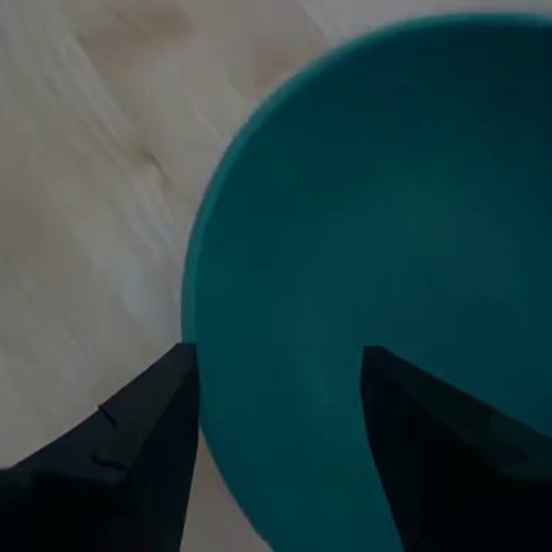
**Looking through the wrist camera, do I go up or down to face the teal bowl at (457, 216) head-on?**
up

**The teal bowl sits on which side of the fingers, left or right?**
right

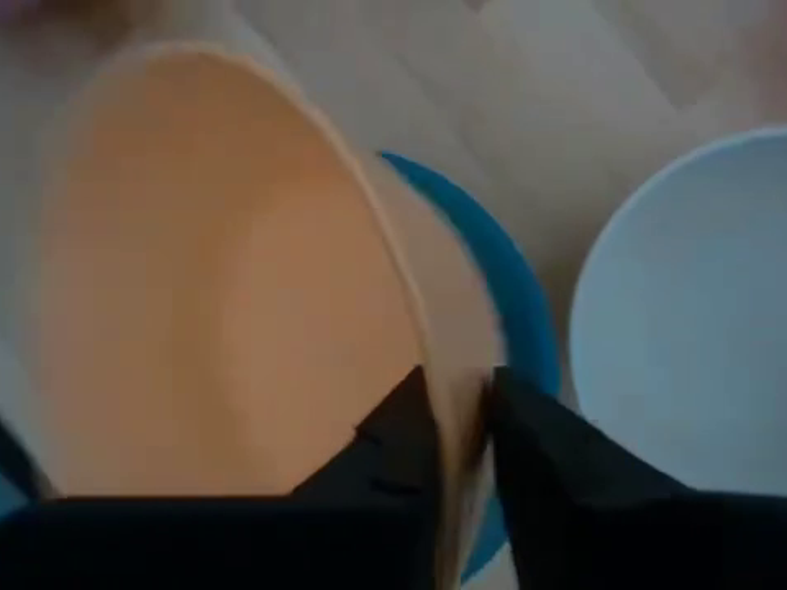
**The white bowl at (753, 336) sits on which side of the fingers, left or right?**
right

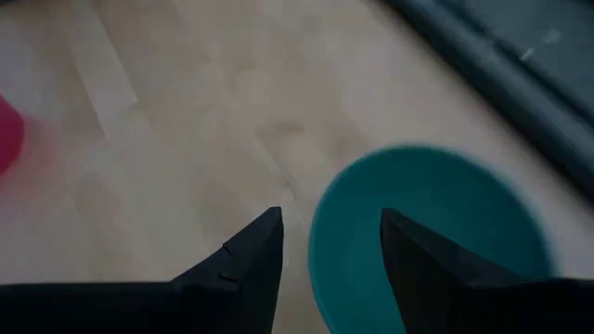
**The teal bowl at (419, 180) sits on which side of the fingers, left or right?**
right

